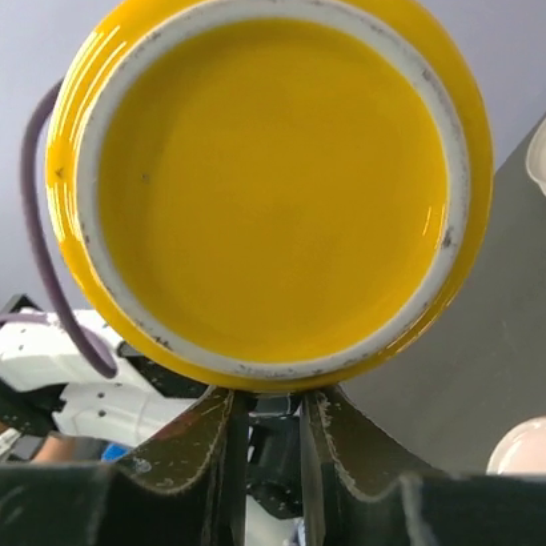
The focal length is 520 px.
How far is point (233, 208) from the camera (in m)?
0.099
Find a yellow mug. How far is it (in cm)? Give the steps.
Pixel: (271, 169)
Edges: (47, 180), (490, 180)
Size in the image = 490 - 47 = 443 px
Physical size ~ 8.3 cm
Depth = focal length * physical size / size in the image = 520 * 8.3 / 443 = 9.7 cm
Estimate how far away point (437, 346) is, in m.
0.621
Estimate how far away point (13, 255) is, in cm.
73.0
